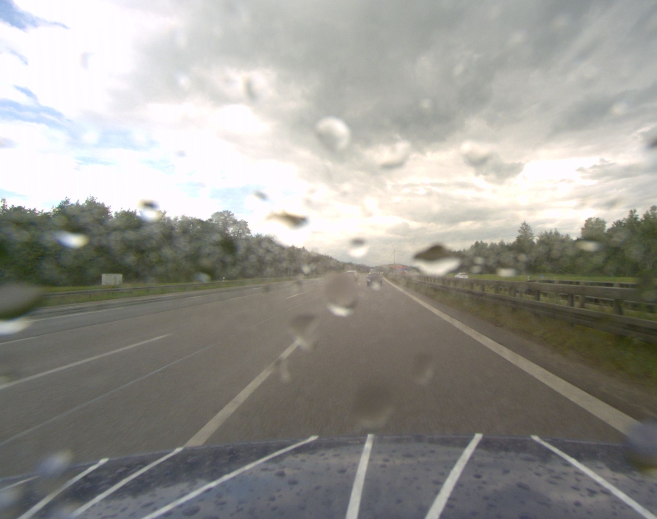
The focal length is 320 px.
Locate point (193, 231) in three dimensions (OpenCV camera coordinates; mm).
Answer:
(-27365, -5670, 71656)

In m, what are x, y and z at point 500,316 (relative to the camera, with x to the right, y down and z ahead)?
(5.01, 1.64, 8.54)

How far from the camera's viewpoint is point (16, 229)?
37.0 metres

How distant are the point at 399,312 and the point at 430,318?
1.97 metres

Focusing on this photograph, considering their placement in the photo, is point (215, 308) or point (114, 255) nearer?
point (215, 308)

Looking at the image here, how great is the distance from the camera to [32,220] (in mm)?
38824

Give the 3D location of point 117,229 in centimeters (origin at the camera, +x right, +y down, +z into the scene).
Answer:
(-2869, -401, 4935)

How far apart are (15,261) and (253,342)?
34974 millimetres

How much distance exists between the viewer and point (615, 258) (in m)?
56.1

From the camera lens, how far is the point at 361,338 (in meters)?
7.74

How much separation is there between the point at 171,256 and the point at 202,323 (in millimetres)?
52350

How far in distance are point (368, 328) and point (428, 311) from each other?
165 inches

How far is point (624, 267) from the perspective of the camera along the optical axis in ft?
175

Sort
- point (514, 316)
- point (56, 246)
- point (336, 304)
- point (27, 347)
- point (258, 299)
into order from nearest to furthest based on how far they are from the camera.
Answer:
point (514, 316)
point (27, 347)
point (336, 304)
point (258, 299)
point (56, 246)

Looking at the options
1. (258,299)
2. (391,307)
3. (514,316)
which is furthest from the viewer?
(258,299)

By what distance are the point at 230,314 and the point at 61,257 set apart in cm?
3343

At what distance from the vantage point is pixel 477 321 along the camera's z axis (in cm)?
920

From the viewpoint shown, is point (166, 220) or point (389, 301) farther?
point (166, 220)

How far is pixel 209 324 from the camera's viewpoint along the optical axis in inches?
448

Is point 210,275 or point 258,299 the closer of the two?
point 258,299

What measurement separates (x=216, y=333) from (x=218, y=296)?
1719cm

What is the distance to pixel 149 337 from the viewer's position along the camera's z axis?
951cm

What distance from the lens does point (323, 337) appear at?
26.7 ft
